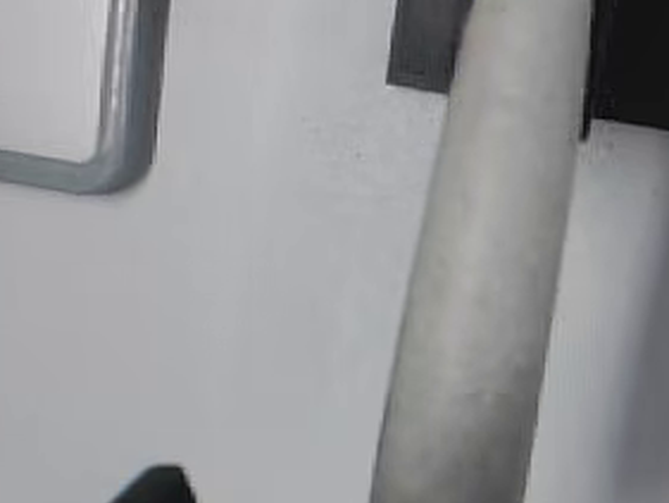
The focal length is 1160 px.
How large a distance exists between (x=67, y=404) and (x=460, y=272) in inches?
7.64

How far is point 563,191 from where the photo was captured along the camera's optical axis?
13.8cm

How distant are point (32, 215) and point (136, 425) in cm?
5.8

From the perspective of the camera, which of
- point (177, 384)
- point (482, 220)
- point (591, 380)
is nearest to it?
point (482, 220)

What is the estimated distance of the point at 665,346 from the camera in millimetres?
272

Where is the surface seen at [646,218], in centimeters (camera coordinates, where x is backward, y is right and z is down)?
(-26.9, 7.3, -0.8)

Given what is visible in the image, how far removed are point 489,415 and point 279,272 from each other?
0.157m

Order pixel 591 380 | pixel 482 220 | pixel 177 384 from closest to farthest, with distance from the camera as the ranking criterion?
1. pixel 482 220
2. pixel 591 380
3. pixel 177 384

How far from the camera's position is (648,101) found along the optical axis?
263mm

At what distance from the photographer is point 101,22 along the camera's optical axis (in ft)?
0.935

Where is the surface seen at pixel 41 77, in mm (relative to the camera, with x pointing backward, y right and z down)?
(-290, -69, -41)

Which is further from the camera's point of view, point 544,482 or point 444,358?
point 544,482

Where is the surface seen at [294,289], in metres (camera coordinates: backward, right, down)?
(-0.290, -0.010, 0.009)

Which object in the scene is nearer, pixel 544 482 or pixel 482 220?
pixel 482 220

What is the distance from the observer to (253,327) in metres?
0.294

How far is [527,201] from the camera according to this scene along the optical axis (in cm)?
13.5

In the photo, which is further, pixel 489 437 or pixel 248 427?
pixel 248 427

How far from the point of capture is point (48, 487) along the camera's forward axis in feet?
1.024

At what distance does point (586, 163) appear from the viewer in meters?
0.270

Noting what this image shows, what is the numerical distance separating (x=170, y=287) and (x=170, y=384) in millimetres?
25

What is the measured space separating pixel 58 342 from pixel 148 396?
27 mm

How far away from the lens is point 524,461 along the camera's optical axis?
0.144m

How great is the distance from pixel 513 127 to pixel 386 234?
15.0cm
